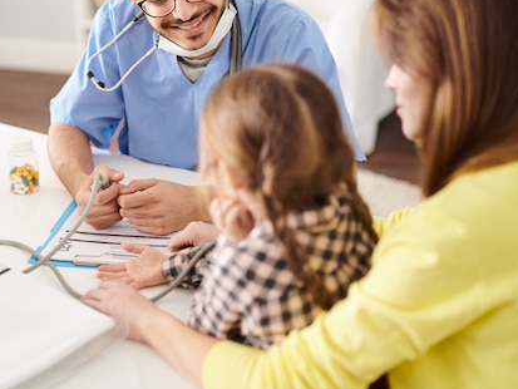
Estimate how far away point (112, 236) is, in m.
1.36
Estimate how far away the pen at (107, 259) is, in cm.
129.9
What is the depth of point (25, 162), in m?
1.52
